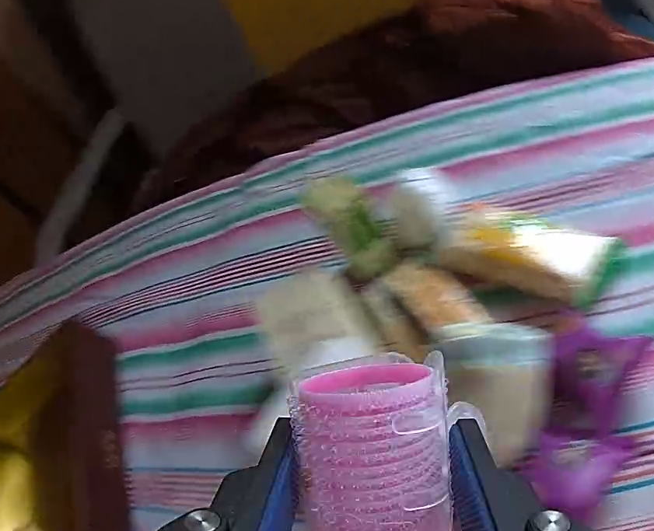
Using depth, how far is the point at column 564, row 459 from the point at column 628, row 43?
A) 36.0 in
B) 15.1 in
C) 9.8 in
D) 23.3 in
B)
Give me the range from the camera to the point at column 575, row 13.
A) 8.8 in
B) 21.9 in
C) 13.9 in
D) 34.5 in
C)
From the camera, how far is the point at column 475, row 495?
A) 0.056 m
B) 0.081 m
B)
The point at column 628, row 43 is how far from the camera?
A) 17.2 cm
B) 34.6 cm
B)
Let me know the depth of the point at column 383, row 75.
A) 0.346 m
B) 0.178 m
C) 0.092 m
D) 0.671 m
D)
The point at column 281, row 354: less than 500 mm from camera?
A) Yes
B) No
A)
